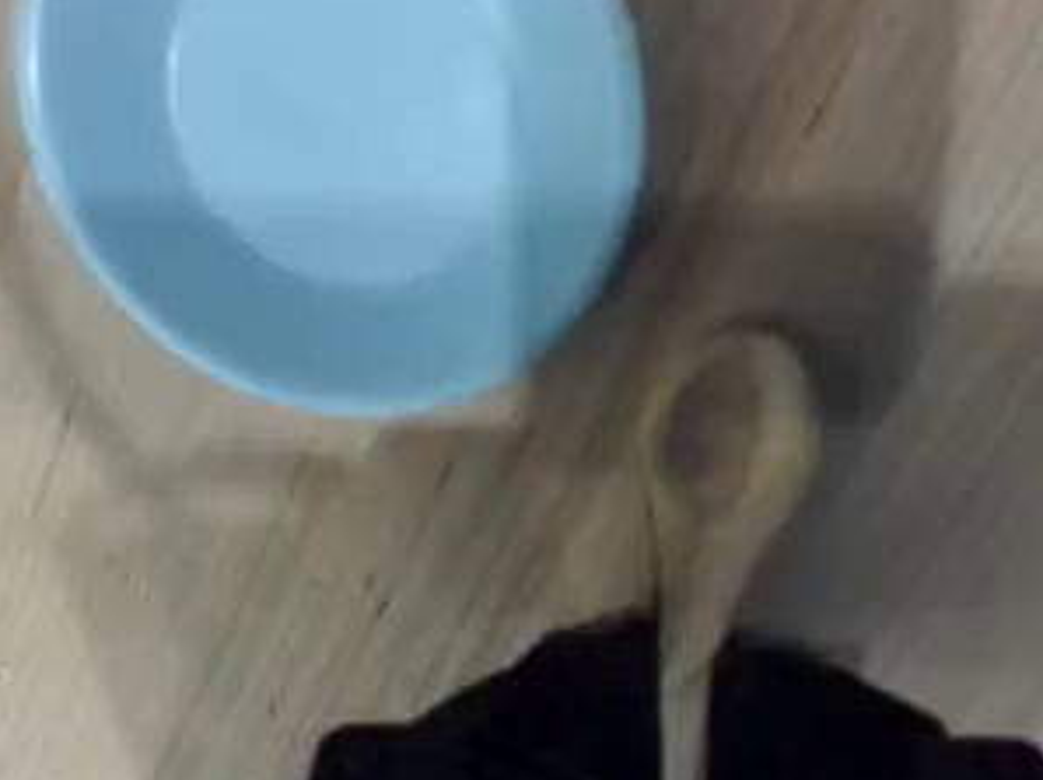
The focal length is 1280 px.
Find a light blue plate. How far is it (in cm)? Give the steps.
Position in the image: (334, 152)
Opposite edges: (43, 188), (642, 188)
Apparent size = 642 - 43 = 599 px
True size: about 7.8 cm
Distance from the camera = focal length * true size / apparent size = 1280 * 7.8 / 599 = 16.7 cm
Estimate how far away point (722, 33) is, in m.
0.168
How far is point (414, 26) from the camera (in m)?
0.165
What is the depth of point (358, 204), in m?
0.175
